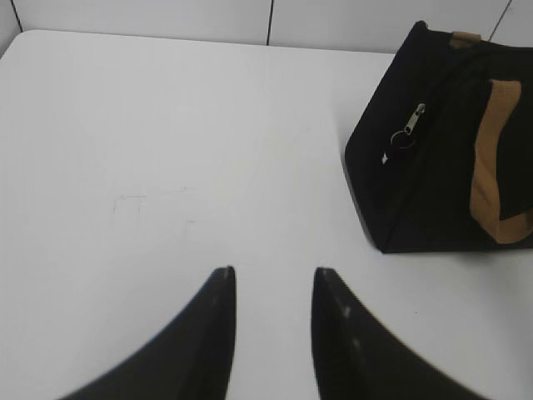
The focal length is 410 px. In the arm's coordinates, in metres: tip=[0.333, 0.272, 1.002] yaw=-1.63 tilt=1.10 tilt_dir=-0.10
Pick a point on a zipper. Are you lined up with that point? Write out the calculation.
Zipper: at (410, 127)
Going straight down, the gripper lands: below the picture
Error right in the picture ≈ 0.131 m
Error up in the picture ≈ 0.225 m
Picture right, in the arm's axes = (cos(yaw), sin(yaw)) = (cos(-1.63), sin(-1.63)) = (-0.059, -0.998)
Picture up, in the arm's axes = (-sin(yaw), cos(yaw)) = (0.998, -0.059)
Move = error right × picture right + error up × picture up = 0.131 × (-0.059, -0.998) + 0.225 × (0.998, -0.059) = (0.217, -0.144) m
Goal = tip + move = (0.333, 0.272) + (0.217, -0.144) = (0.550, 0.128) m
Length of the move = √(0.217² + (-0.144)²) = 0.260 m
Lined up (within 0.02 m)? 0.260 ≥ 0.02, so no
